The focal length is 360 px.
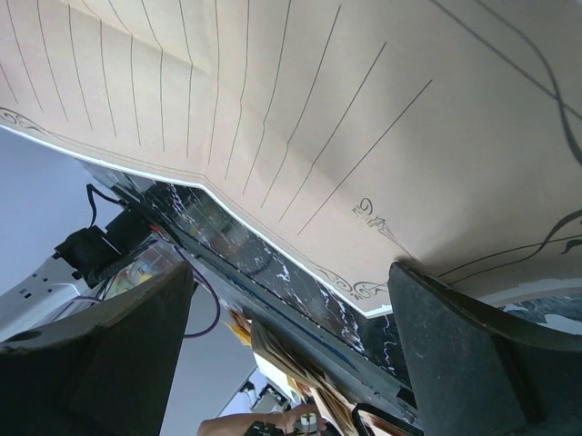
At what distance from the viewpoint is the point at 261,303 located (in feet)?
1.63

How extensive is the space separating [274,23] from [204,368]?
95.26 inches

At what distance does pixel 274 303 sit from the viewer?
438 millimetres

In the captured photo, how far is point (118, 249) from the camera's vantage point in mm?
588

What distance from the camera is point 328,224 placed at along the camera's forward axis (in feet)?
0.52

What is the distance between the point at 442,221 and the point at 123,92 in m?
0.14

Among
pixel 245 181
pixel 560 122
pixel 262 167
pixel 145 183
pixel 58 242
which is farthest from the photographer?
pixel 58 242

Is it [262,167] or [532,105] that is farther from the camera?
[262,167]

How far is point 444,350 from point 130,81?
15.7 cm

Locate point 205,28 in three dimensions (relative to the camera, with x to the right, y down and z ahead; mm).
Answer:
(-28, -60, 110)

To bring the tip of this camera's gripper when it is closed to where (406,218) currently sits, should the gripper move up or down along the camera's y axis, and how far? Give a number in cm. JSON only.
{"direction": "up", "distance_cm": 2.0}

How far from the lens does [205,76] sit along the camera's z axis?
0.13 m

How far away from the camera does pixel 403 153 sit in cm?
9.5

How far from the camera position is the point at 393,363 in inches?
10.89

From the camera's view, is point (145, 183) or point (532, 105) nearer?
point (532, 105)

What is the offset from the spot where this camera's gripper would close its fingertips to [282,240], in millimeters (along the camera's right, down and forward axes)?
(-5, -9, 61)

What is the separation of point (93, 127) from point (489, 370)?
196mm

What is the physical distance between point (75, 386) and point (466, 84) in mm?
97

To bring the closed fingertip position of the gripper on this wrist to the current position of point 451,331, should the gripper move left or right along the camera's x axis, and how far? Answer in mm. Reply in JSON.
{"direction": "right", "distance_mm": 42}

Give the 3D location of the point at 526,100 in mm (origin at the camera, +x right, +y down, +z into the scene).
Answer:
(42, -22, 63)

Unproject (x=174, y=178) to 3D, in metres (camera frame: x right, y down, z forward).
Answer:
(-0.070, -0.025, 0.207)

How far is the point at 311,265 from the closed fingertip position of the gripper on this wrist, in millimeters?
65

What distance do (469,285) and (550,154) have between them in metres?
0.06

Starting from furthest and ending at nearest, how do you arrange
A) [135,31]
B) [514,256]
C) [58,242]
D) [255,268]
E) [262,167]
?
[58,242], [255,268], [262,167], [135,31], [514,256]

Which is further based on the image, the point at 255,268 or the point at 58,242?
the point at 58,242

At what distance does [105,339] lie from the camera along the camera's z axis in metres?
0.08

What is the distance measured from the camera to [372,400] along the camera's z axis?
0.45 meters
